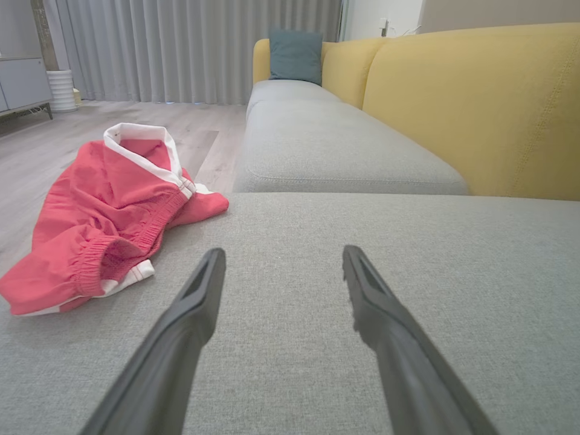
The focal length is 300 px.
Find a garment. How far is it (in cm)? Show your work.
Pixel: (106, 220)
Opposite edges: (9, 304), (178, 157)
Span in the image = √((178 − 9)² + (304 − 157)²) = 224 px
True span ≈ 22.4 cm
Distance = focal length × true span ÷ span in the image = 300 × 22.4 ÷ 224 = 30.0 cm
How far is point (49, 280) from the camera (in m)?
0.228
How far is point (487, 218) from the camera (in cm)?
41.4
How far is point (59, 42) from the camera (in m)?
2.952
